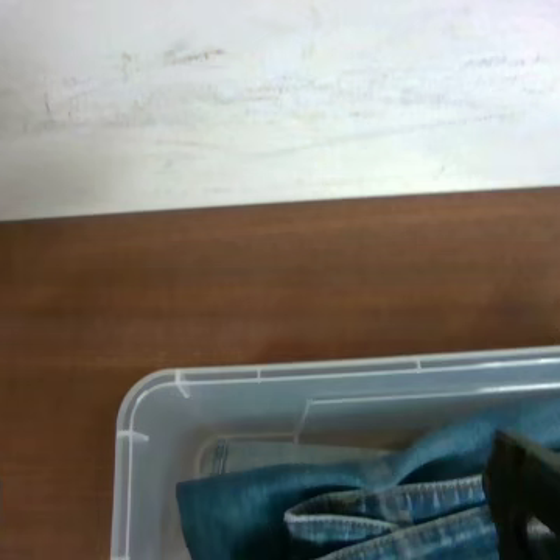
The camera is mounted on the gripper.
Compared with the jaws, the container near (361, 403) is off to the right.
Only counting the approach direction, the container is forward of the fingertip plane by 152mm.
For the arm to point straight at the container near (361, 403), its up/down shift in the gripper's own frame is 112mm down.
